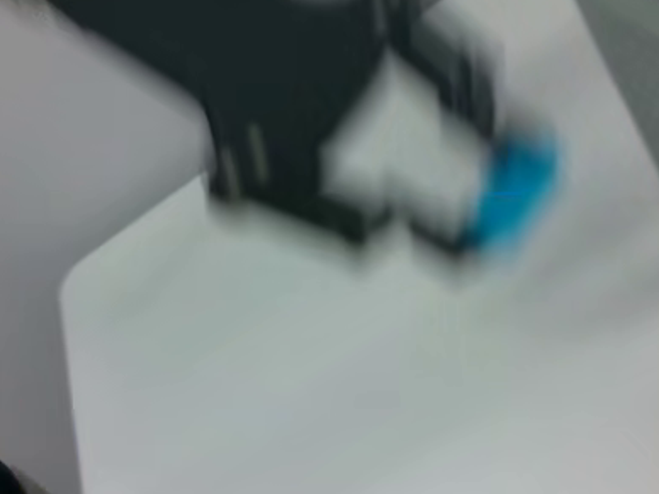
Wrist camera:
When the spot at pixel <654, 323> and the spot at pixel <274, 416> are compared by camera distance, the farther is the spot at pixel <274, 416>.
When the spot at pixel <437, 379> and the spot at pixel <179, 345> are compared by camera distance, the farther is the spot at pixel <179, 345>.
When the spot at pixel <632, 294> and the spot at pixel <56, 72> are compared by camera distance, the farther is the spot at pixel <56, 72>.
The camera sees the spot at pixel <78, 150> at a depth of 79.1 centimeters.
